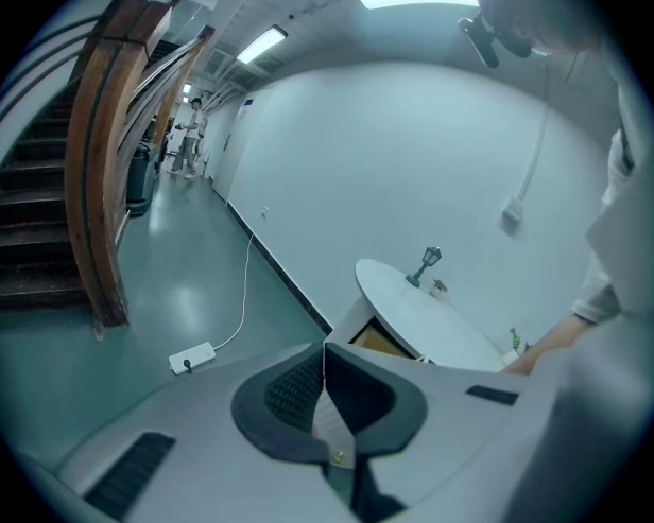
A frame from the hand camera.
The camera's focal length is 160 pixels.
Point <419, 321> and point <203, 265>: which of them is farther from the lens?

Point <203, 265>, by depth.

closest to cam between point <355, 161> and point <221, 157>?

Point <355, 161> is closer.

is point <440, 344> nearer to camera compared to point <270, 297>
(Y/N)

Y

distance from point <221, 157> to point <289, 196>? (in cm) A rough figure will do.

Approximately 271 centimeters.

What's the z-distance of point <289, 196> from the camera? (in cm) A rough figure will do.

Depth: 142 centimeters.

